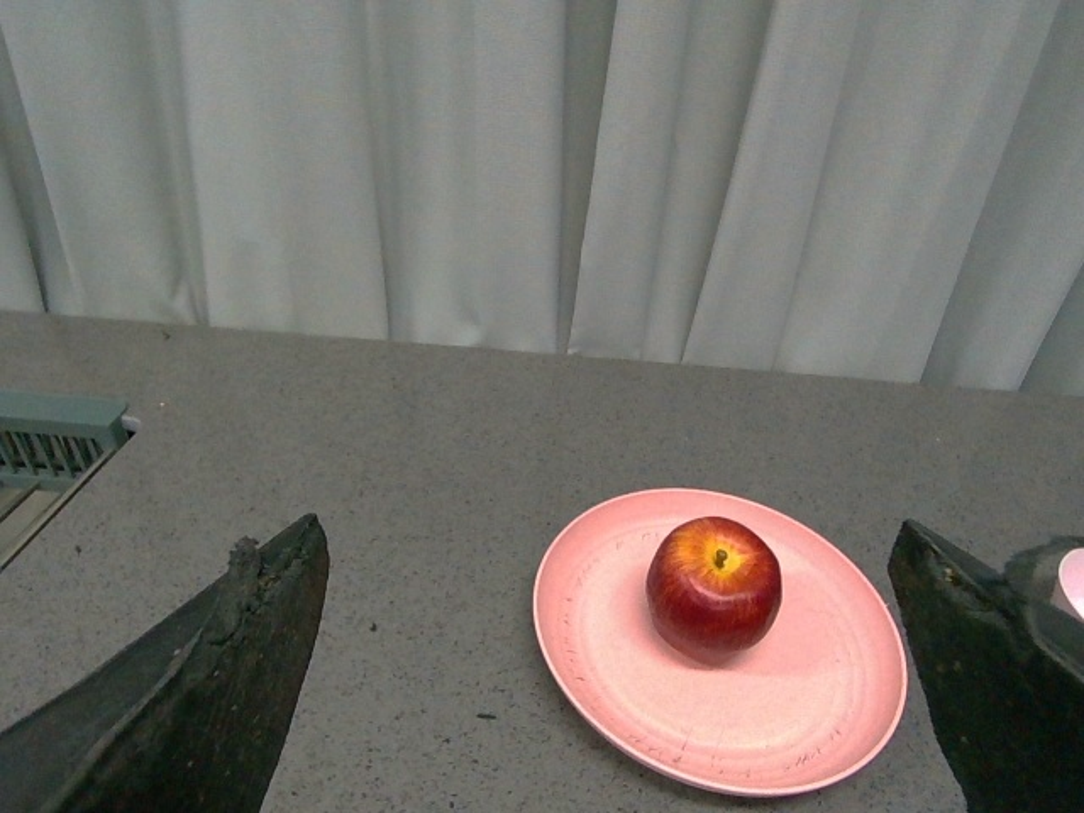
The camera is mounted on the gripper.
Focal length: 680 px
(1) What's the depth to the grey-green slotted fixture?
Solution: 24 inches
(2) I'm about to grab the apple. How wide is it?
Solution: 3 inches
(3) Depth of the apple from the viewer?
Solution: 15 inches
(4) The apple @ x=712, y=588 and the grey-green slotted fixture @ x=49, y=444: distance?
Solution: 24 inches
